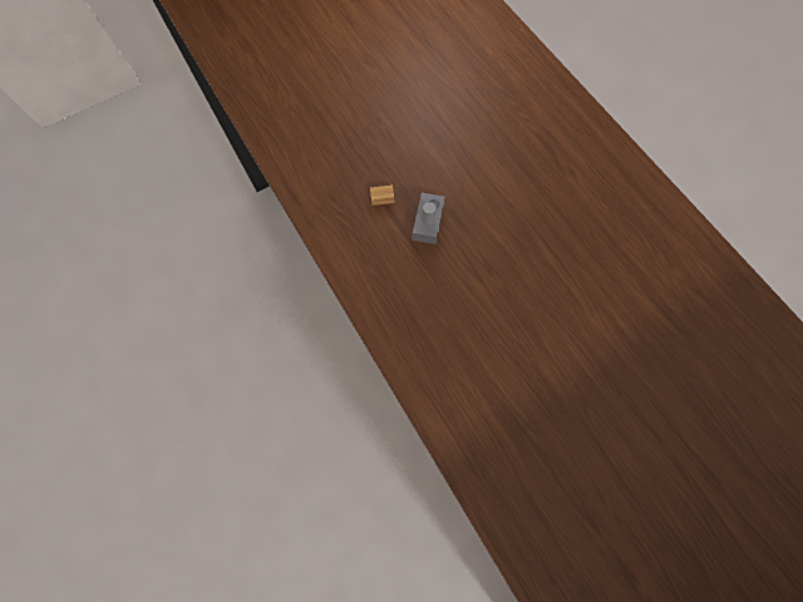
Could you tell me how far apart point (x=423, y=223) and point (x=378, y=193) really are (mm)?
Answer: Approx. 91 millimetres.
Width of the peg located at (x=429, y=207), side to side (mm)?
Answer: Approx. 18 millimetres.
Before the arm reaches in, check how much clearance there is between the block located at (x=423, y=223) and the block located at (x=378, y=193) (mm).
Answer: Approx. 41 millimetres.
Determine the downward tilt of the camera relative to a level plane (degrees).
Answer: Approx. 70°.
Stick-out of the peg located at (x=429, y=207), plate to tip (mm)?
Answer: Approx. 36 millimetres.
